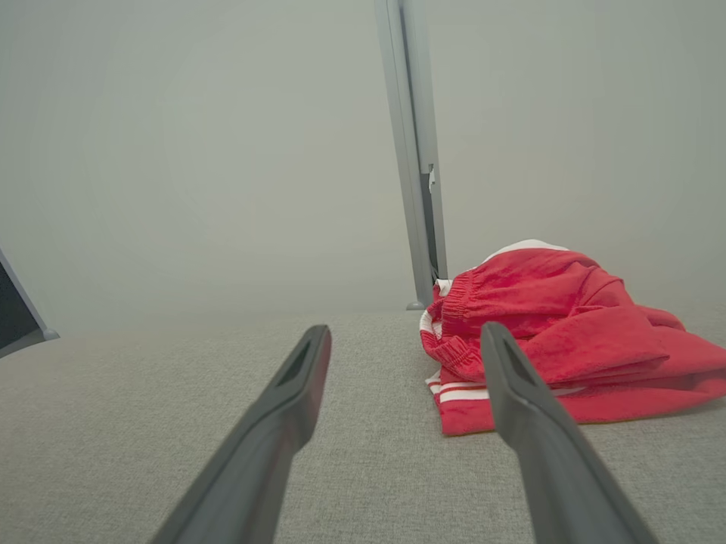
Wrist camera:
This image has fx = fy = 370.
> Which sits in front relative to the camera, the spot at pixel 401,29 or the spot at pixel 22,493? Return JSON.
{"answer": "spot at pixel 22,493"}
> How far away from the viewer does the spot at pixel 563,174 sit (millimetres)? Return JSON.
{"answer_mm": 590}
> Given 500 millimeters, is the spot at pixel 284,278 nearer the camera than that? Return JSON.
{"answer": false}
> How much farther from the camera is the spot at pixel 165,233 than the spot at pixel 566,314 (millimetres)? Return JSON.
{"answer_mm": 530}
